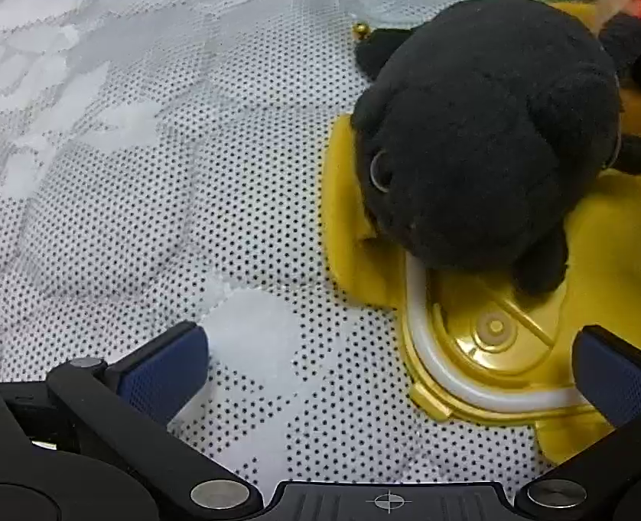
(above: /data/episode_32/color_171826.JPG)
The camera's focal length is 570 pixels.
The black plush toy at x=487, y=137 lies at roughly 5.0 inches from the camera.
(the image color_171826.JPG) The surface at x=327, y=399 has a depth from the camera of 6.5 inches.
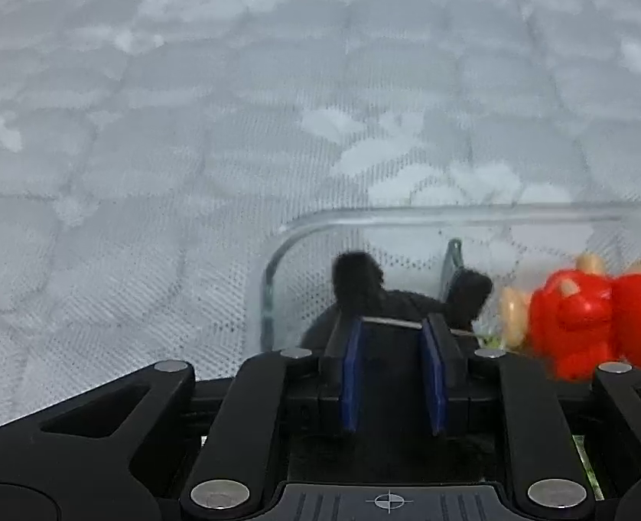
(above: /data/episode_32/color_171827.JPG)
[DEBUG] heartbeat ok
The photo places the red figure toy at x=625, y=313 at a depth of 7.5 inches.
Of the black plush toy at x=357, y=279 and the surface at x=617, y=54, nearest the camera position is the black plush toy at x=357, y=279.
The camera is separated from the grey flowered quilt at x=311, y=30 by 15.0 inches.
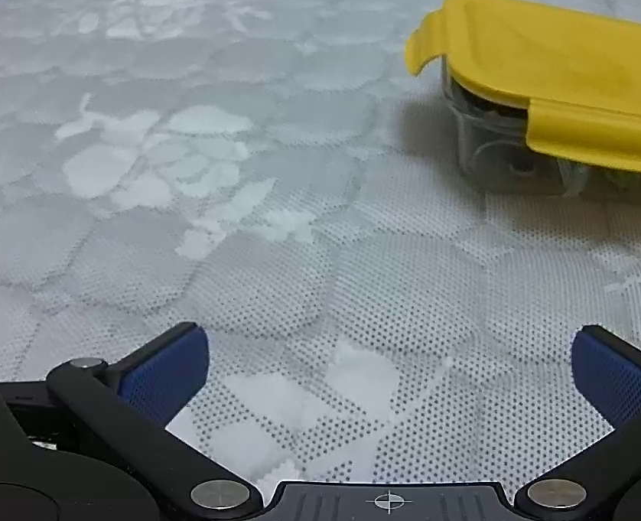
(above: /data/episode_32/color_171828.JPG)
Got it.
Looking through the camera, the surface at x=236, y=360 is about 9.9 inches away.
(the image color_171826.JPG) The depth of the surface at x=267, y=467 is 6.3 inches.
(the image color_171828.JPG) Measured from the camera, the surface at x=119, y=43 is 18.7 inches away.
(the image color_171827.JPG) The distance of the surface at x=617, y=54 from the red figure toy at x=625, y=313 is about 11.1 inches.
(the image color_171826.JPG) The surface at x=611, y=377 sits 4.5 inches from the camera.
